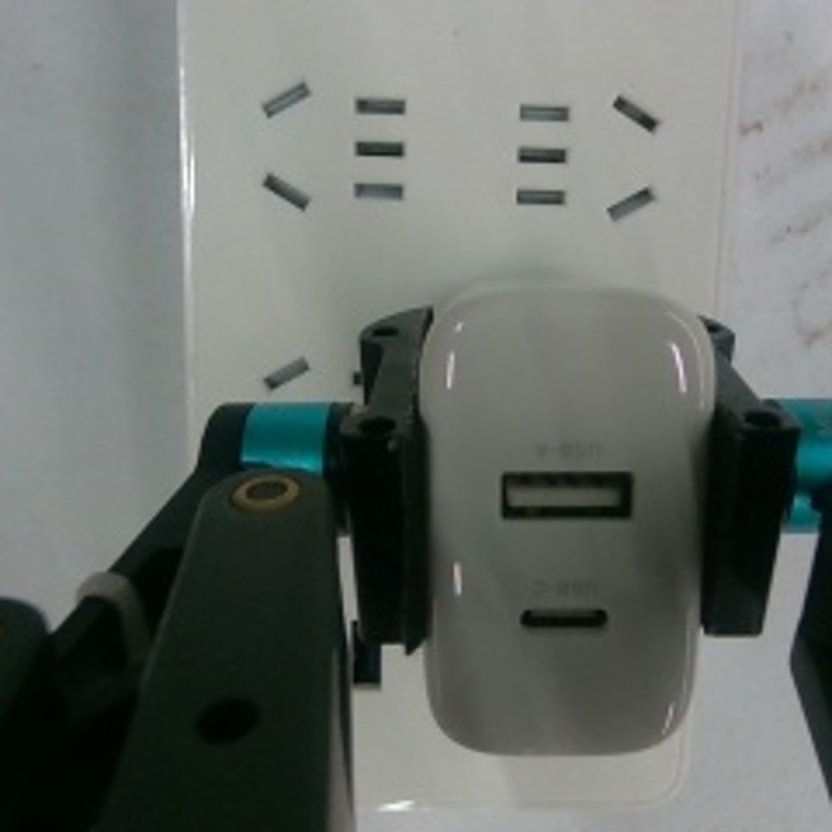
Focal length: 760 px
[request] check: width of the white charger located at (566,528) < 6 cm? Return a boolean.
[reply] True
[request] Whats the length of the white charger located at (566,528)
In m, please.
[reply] It's about 0.058 m long.
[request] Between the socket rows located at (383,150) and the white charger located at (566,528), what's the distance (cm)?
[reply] About 6.5 cm, straight-line.
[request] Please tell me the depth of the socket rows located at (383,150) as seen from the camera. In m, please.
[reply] It's roughly 0.116 m from the lens.
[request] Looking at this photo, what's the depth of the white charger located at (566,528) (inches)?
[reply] 3.5 in.
